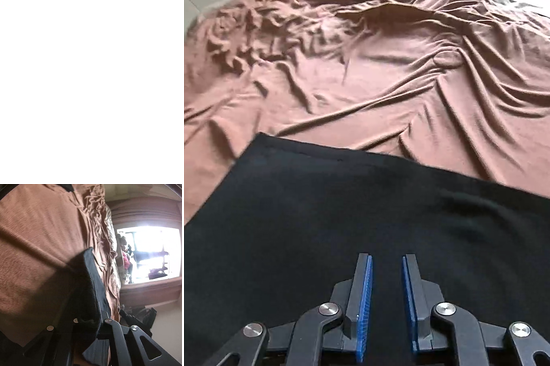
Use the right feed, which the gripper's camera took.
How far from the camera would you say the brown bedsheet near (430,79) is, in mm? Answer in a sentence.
The brown bedsheet near (430,79) lies at roughly 368mm from the camera.
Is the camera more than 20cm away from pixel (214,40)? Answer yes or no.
yes
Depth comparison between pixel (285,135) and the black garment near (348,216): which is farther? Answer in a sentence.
Between pixel (285,135) and the black garment near (348,216), the one lying at greater depth is pixel (285,135).
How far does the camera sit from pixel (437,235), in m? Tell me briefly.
Pixel (437,235) sits 0.205m from the camera.
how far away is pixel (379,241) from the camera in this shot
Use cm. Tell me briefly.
The camera is separated from pixel (379,241) by 20.9cm.
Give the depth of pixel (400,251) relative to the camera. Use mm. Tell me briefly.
In this image, the depth of pixel (400,251) is roughly 201mm.
